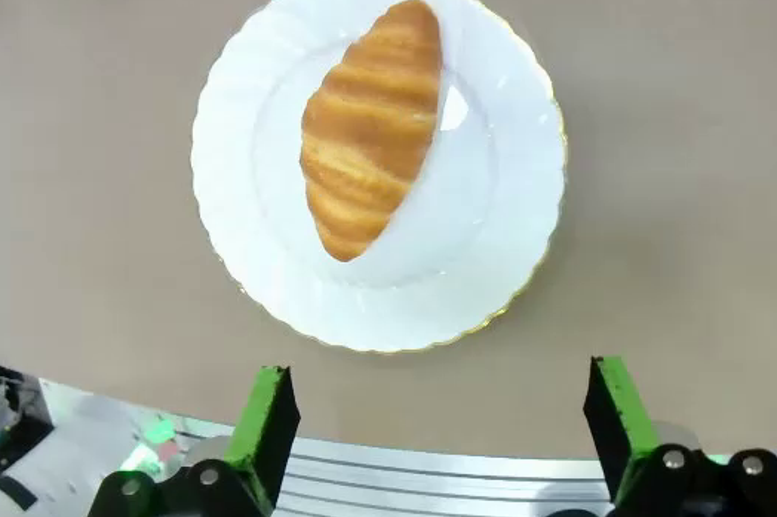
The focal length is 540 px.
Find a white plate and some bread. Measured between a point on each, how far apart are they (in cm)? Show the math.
White plate: pixel (464, 240), depth ≈ 29.9 cm
Bread: pixel (369, 120), depth ≈ 25.0 cm
Gap in the image plane ≈ 7.6 cm
Depth gap = 29.9 - 25.0 = 4.9 cm
Total distance = √(gap in the image plane² + depth gap²) = √(7.6² + 4.9²) = 9.0 cm
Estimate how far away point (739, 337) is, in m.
0.287
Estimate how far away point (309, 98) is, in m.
0.265
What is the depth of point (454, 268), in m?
0.302
